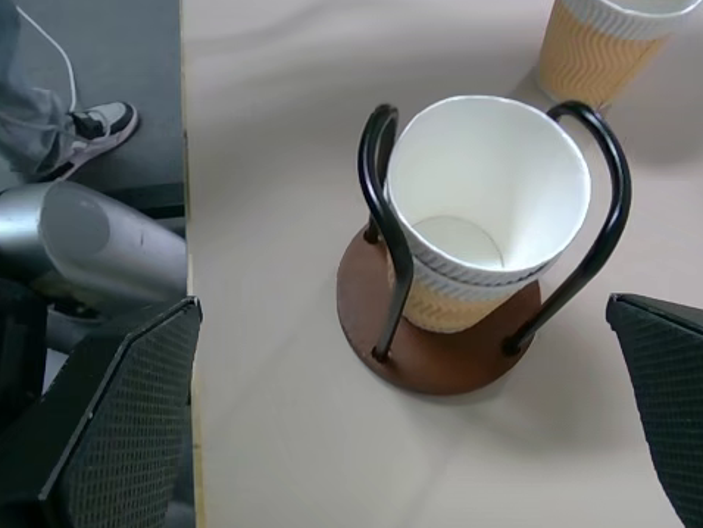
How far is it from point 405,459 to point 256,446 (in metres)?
0.07

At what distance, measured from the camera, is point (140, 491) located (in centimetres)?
7.4

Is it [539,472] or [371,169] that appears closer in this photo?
[371,169]

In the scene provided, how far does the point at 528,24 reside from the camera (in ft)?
1.27

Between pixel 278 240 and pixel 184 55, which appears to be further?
pixel 184 55

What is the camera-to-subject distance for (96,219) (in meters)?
0.47

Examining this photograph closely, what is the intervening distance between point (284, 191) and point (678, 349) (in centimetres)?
26.9

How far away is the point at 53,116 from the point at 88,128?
0.11m

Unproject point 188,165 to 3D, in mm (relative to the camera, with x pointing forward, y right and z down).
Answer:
(339, -96, -58)

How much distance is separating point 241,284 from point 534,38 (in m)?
0.25

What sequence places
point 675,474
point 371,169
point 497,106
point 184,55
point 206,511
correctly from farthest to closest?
point 184,55, point 206,511, point 497,106, point 371,169, point 675,474

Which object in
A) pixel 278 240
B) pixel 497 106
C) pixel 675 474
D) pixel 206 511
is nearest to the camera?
pixel 675 474

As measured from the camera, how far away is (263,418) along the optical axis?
284 millimetres

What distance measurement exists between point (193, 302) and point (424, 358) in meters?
0.20

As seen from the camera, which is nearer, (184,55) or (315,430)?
(315,430)

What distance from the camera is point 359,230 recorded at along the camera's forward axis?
0.32m

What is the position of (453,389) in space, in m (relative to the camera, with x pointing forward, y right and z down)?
(0.287, 0.050, 0.062)

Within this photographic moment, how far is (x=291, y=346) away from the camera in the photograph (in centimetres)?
29.8

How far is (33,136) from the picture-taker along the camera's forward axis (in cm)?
103.0

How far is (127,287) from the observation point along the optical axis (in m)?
0.48

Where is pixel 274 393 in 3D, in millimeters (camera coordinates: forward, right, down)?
(288, -38, 64)

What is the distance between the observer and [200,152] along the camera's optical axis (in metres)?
0.34
